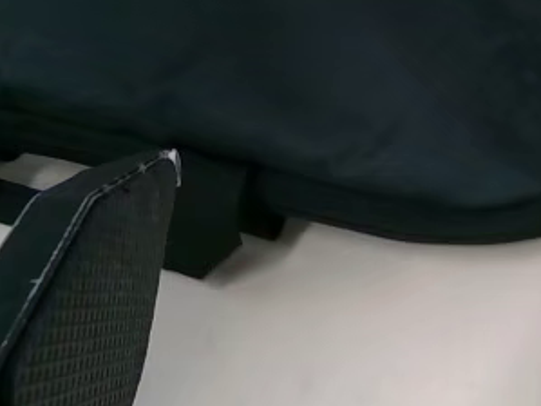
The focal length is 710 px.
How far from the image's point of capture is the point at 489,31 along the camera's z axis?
204 millimetres

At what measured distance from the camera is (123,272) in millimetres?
85

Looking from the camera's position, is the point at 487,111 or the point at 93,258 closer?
the point at 93,258

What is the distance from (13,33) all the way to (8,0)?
0.022 meters

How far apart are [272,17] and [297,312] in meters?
0.096

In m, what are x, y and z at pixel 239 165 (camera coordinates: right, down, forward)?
(-0.009, -0.012, 0.223)

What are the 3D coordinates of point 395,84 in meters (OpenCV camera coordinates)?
(0.037, -0.035, 0.208)

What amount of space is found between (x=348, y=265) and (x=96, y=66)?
11.2 cm

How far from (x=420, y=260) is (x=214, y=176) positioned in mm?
68

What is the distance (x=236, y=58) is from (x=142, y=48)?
3.8 cm

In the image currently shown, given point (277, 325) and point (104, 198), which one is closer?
point (104, 198)

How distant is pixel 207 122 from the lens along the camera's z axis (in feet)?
0.735

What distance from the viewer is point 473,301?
0.662 feet

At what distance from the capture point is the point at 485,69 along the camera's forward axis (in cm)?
20.0

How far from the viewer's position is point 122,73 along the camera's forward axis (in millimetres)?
248

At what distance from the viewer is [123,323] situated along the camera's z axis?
0.277ft

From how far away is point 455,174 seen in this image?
7.50 inches

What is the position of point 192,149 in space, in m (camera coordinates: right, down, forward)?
(-0.024, -0.017, 0.232)

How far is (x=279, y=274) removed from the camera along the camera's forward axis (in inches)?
9.12

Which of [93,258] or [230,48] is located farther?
[230,48]

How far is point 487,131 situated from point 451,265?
4.2 cm
